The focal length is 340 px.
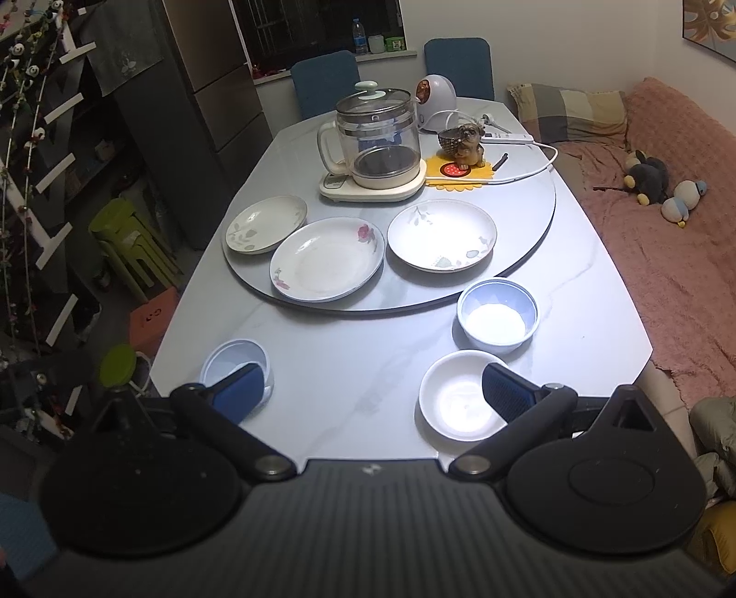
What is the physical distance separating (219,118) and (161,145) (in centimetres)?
38.5

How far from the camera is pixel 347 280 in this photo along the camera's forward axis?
555 mm

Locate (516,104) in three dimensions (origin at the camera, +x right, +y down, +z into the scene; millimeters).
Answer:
(834, -1057, 1691)

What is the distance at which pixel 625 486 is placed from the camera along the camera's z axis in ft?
0.130

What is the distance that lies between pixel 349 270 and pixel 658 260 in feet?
3.721

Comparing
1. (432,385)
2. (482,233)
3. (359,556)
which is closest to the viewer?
(359,556)

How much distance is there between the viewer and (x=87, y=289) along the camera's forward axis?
5.427ft

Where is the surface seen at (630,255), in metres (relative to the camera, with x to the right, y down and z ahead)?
(0.903, -0.098, 0.956)

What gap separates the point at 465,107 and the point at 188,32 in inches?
52.33

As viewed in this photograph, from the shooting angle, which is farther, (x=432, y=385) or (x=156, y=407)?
(x=432, y=385)

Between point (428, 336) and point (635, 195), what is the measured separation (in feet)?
4.555

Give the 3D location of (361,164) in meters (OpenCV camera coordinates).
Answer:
(-0.026, -0.237, 0.654)

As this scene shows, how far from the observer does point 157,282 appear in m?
1.699

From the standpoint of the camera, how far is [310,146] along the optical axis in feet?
3.395

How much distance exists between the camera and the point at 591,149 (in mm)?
1482

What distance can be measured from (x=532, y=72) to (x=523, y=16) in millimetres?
360

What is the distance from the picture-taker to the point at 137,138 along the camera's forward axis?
1.473 metres

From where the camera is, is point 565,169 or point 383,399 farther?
point 565,169

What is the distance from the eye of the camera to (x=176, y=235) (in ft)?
6.842

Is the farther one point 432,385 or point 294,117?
point 294,117

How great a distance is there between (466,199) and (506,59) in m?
1.526

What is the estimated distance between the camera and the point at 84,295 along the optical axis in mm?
1628

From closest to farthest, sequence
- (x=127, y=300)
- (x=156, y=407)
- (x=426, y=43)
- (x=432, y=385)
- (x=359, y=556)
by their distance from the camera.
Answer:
(x=359, y=556) → (x=156, y=407) → (x=432, y=385) → (x=426, y=43) → (x=127, y=300)
